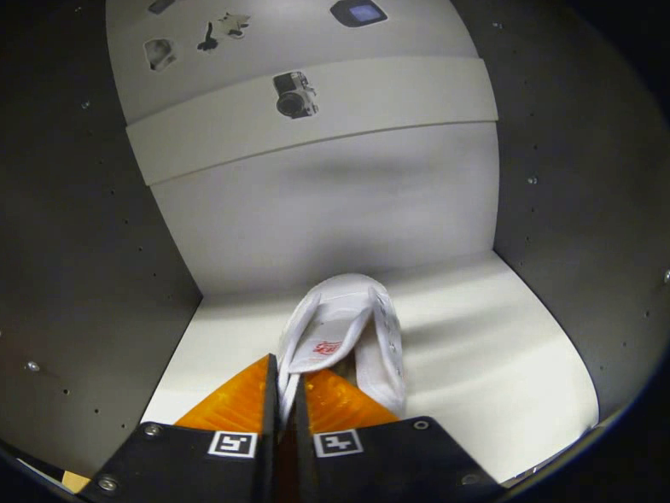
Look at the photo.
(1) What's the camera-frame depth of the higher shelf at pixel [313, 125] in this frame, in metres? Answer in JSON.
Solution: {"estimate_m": 0.211}
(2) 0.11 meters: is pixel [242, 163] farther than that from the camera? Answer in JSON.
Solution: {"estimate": true}
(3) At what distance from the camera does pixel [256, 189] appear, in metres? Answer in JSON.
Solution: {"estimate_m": 0.239}
